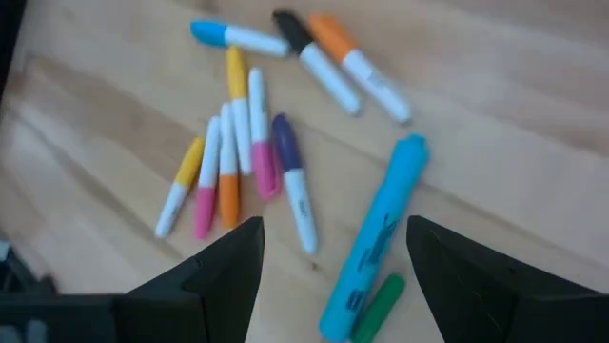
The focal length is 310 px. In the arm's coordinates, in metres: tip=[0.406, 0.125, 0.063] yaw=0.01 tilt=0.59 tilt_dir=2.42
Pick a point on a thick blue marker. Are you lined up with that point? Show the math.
Thick blue marker: at (373, 239)
Going straight down, the gripper lands at: (375, 210)
Error right in the picture ≈ -0.001 m
Error up in the picture ≈ -0.015 m
Picture right, in the arm's axes = (cos(yaw), sin(yaw)) = (cos(0.01), sin(0.01)) = (1.000, 0.010)
Picture up, in the arm's axes = (-sin(yaw), cos(yaw)) = (-0.010, 1.000)
Move = error right × picture right + error up × picture up = -0.001 × (1.000, 0.010) + (-0.015) × (-0.010, 1.000) = (-0.001, -0.015) m
New position = tip + move = (0.406, 0.125) + (-0.001, -0.015) = (0.405, 0.110) m
Length of the move = √((-0.001)² + (-0.015)²) = 0.015 m
Lined up (within 0.02 m)? 0.015 < 0.02, so yes
